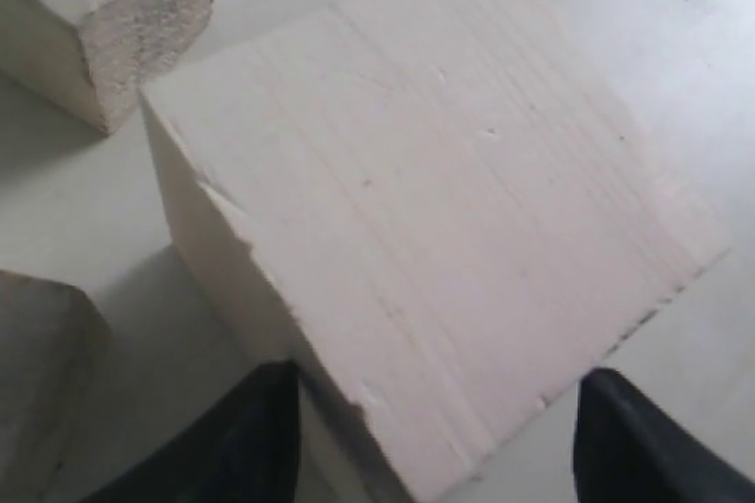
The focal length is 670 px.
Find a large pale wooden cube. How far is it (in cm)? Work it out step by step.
Location: (420, 206)
Edges: (274, 33), (559, 396)
Apparent span = sqrt((559 - 274)^2 + (396 - 33)^2) = 462 px
Actual span ≈ 7.7 cm
Depth = focal length * actual span / apparent span = 670 * 7.7 / 462 = 11.2 cm
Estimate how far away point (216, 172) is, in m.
0.10
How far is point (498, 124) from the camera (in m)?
0.12
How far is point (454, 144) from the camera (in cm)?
12.0
